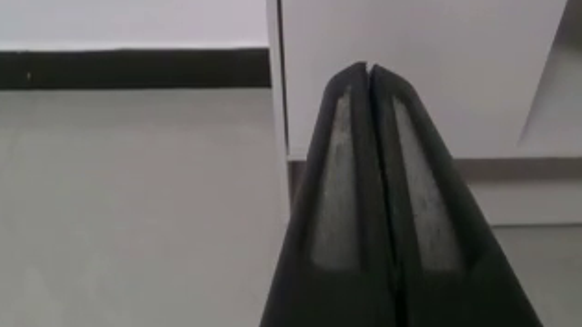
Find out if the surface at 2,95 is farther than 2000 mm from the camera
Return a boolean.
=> false
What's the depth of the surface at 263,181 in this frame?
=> 686 mm
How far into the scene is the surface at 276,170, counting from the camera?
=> 694 mm
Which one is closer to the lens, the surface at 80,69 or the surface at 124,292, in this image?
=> the surface at 124,292
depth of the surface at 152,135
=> 727 mm
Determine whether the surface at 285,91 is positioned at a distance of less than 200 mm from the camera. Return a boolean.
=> false
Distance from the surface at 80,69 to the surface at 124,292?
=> 299 mm
